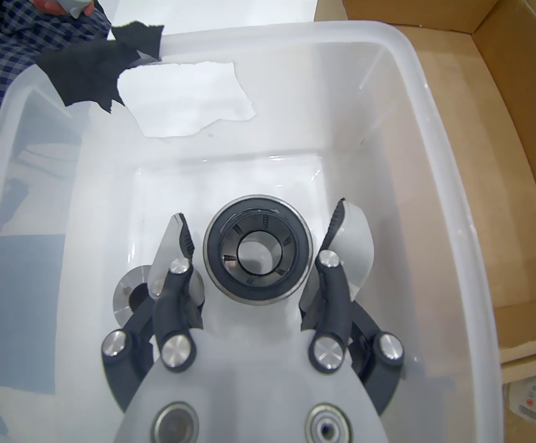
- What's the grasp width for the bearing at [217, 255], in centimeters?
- Approximately 5.0 centimeters.
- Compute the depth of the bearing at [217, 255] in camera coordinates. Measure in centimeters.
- That's 9.3 centimeters.
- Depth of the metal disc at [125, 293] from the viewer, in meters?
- About 0.107 meters.
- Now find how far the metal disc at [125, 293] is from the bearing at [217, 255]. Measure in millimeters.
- approx 60 millimeters
